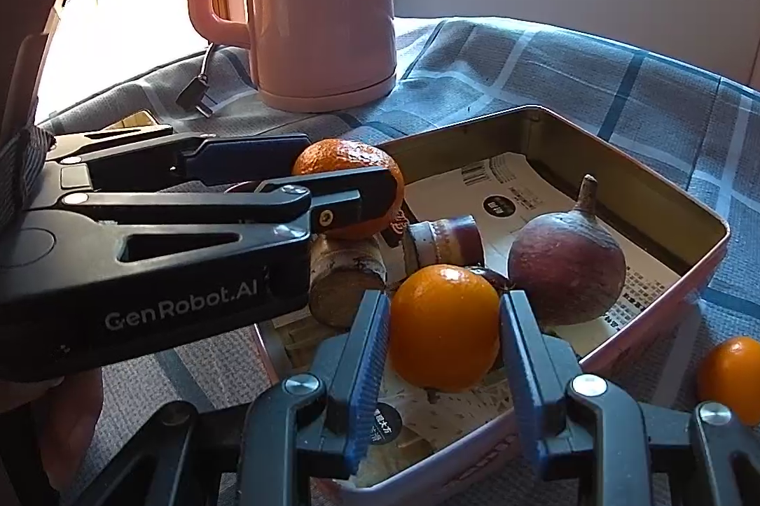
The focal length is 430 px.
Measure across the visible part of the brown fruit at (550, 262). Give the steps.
True span ≈ 4.5 cm
Endpoints: (509, 278), (613, 238)
Span in the image = √((613 - 509)² + (278 - 238)²) = 111 px
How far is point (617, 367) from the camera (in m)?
0.140
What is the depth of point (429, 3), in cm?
107.6
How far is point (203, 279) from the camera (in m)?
0.070
